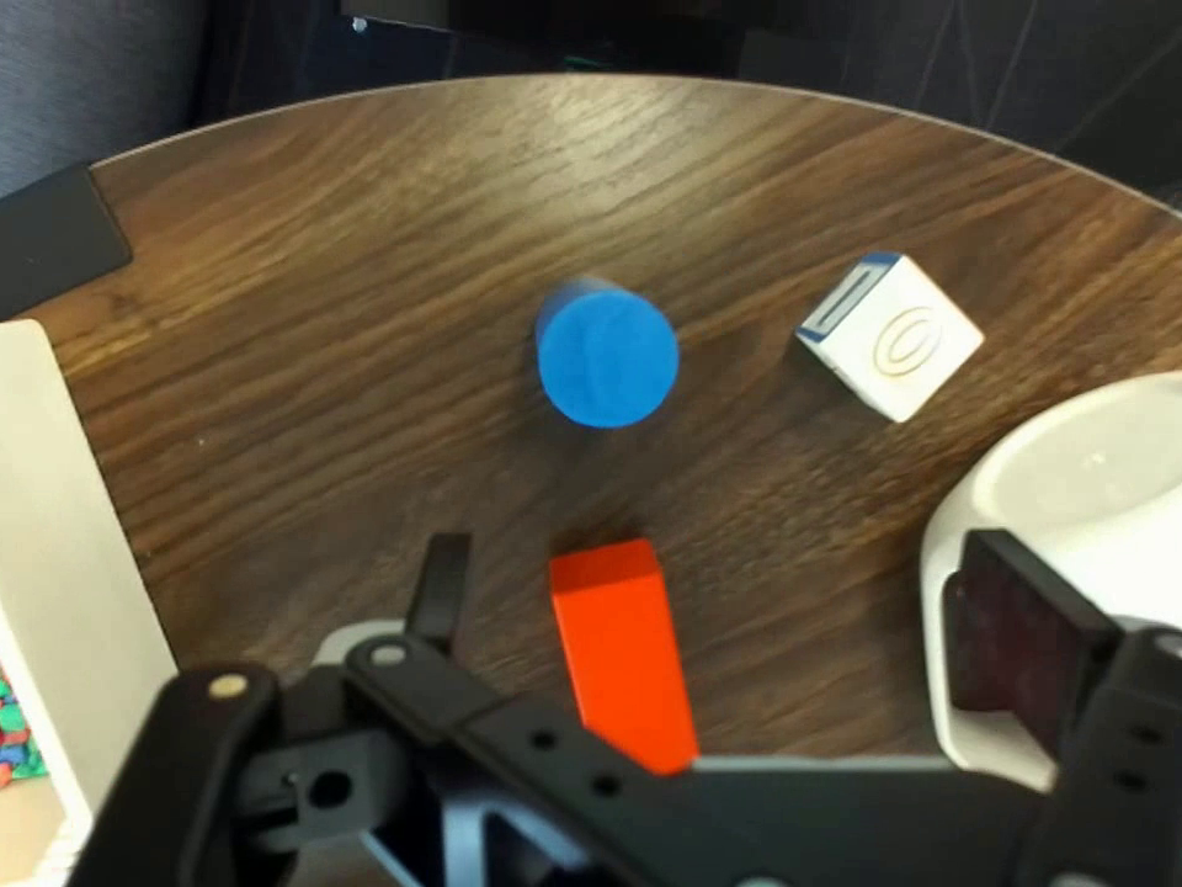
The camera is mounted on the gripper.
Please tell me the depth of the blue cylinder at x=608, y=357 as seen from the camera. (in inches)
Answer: Roughly 7.5 in from the viewpoint.
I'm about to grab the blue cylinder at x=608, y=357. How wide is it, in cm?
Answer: Best guess: 3.2 cm.
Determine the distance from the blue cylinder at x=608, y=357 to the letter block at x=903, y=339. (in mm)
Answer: 82 mm
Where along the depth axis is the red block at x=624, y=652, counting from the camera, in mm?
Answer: Roughly 240 mm from the viewpoint.
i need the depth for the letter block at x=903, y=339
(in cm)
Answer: I'd say 22.4 cm.
